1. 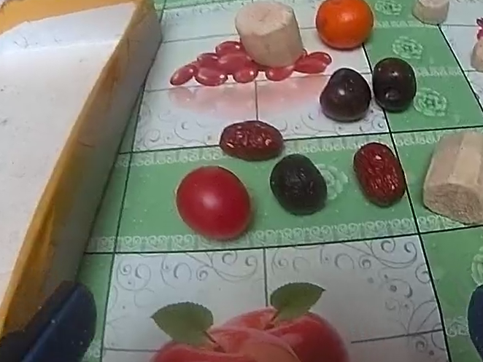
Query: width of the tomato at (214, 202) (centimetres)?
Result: 3.4
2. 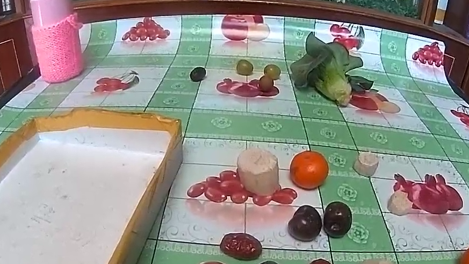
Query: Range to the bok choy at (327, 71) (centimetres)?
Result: 43.1
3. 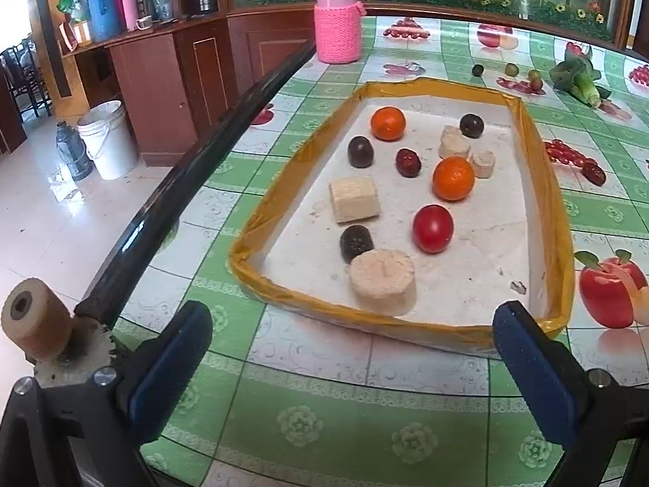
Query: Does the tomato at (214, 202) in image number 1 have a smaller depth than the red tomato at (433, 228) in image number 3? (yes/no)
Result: Yes
